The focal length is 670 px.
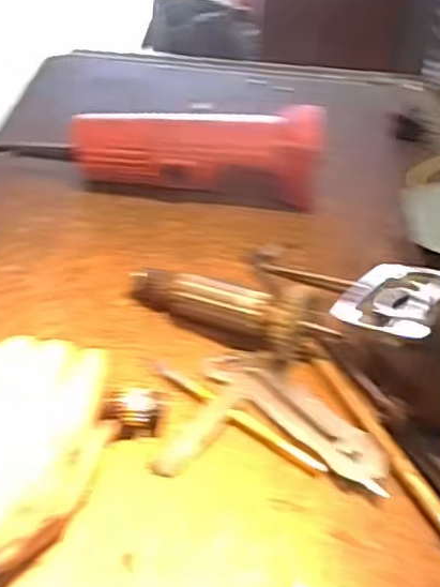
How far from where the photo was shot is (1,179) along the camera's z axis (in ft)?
1.787

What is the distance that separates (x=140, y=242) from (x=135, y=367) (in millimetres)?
126

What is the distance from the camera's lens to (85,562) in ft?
1.188

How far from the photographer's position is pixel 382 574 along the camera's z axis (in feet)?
1.180

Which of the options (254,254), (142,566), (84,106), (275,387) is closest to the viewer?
(142,566)

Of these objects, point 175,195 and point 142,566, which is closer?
point 142,566

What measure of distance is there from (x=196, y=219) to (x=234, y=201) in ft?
0.116

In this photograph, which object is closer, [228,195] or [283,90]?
[228,195]

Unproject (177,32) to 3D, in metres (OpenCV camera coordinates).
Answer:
(-0.136, -0.830, 2.133)

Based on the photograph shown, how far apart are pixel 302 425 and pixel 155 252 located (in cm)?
18.7

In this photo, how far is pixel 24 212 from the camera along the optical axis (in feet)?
1.753

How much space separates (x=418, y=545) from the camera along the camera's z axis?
366 mm

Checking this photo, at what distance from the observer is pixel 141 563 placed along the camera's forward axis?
14.32 inches

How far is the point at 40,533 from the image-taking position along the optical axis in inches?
13.95

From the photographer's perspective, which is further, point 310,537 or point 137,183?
point 137,183

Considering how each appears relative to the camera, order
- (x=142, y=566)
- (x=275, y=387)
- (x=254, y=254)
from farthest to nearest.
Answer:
(x=254, y=254) → (x=275, y=387) → (x=142, y=566)

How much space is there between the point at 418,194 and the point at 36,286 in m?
0.323

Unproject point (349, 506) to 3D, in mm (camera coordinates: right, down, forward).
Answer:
(75, 123, 383)

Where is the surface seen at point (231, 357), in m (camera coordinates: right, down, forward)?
(0.008, 0.043, 0.448)

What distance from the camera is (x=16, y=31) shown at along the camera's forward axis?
101.13 inches

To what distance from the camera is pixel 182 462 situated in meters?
0.401

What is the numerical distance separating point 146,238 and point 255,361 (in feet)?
0.484

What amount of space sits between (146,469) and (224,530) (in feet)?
0.191
